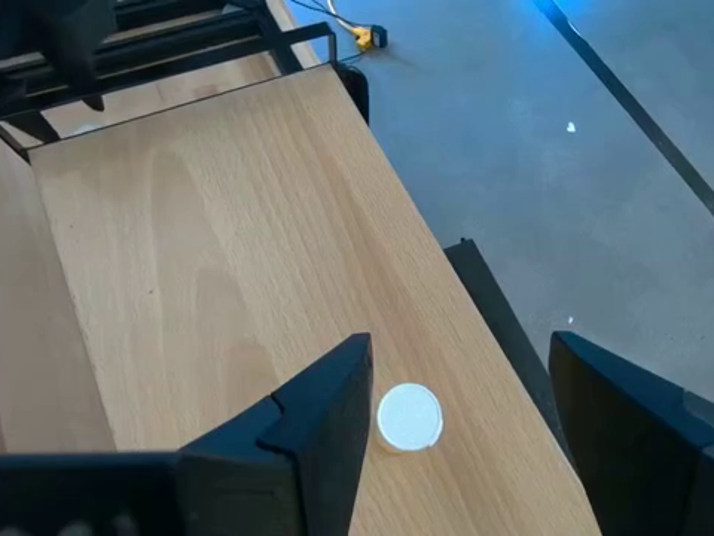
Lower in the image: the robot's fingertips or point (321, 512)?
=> Point (321, 512) is lower in the image.
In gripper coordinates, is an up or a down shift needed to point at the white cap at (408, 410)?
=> It's down.
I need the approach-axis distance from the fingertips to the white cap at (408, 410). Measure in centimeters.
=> About 6.6 centimeters along the axis.
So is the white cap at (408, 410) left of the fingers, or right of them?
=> Confirmed: left.
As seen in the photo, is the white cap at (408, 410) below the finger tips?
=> Yes.
